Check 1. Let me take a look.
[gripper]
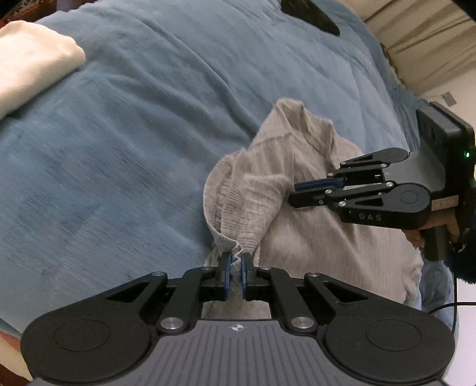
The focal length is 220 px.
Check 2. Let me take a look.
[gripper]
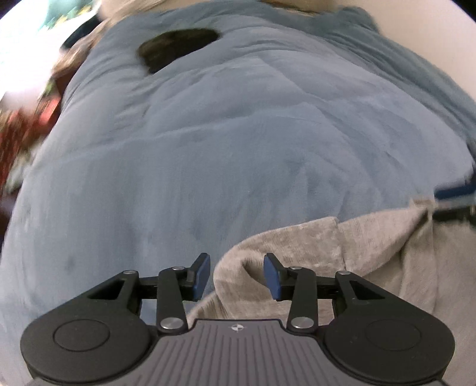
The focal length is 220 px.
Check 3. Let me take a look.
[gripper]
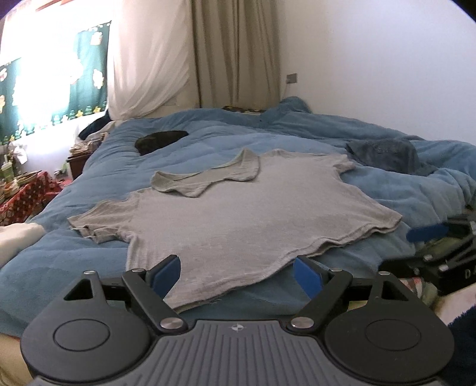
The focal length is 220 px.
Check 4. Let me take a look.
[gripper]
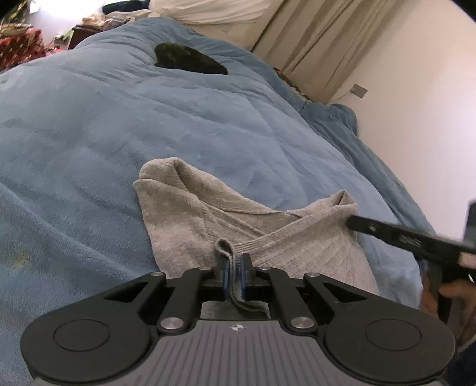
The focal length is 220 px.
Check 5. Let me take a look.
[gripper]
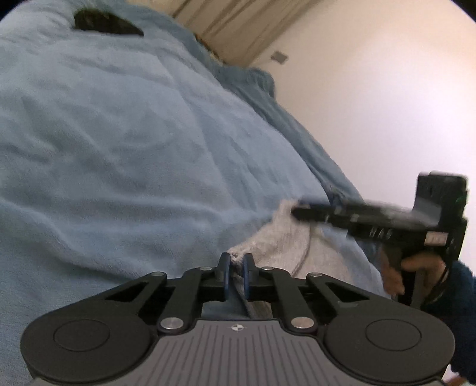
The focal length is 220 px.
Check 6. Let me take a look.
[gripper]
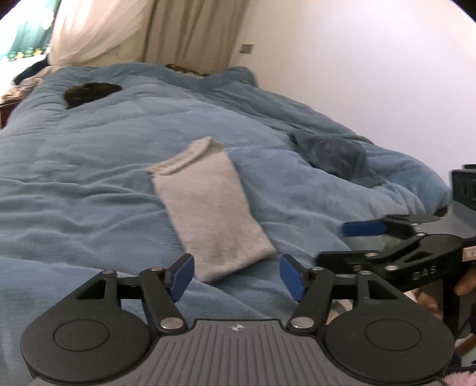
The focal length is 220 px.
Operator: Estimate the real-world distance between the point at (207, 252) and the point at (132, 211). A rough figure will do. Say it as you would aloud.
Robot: Thirteen centimetres
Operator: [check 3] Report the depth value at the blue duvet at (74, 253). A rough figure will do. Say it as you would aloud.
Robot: Twenty-three centimetres
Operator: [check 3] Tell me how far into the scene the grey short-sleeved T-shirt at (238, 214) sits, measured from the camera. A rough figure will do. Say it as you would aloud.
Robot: Thirty-six centimetres
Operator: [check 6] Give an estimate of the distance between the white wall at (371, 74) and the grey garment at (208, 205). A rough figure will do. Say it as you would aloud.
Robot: One hundred fourteen centimetres
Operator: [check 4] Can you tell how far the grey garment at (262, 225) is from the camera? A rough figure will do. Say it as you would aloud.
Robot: Twenty-two centimetres
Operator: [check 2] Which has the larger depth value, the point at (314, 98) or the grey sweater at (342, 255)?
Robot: The point at (314, 98)
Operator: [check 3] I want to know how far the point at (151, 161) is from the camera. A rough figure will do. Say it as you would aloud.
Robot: Eighty-four centimetres
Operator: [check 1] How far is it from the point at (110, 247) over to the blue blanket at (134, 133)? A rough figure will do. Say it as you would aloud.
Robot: Ten centimetres
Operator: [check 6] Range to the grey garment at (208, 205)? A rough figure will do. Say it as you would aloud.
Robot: Twenty-seven centimetres
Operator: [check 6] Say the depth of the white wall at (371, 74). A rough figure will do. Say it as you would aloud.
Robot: Eighty-three centimetres
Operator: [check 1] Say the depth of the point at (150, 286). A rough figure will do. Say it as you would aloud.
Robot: Eight centimetres
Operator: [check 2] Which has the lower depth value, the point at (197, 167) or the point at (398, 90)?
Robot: The point at (197, 167)
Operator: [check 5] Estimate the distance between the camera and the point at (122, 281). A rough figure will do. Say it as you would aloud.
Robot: Twelve centimetres
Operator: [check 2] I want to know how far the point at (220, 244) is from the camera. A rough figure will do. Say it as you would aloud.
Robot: Twenty-two centimetres
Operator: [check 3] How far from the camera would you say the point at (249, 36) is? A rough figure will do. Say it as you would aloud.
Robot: One hundred sixty-two centimetres
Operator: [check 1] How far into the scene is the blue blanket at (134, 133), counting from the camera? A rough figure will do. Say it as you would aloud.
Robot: Seventeen centimetres
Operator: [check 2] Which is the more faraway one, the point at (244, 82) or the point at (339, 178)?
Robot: The point at (244, 82)
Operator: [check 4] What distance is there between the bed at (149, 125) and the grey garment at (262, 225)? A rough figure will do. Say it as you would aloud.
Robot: Nineteen centimetres
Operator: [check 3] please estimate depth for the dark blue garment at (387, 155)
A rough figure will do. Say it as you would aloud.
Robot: Fifty-three centimetres
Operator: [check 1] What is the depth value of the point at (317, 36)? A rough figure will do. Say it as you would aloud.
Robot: Sixty centimetres
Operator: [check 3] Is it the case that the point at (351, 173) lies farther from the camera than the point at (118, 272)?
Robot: Yes
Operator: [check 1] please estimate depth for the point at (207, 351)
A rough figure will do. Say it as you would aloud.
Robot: Five centimetres
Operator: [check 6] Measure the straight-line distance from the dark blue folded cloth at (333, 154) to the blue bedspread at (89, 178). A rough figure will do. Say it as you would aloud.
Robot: Fifty-eight centimetres
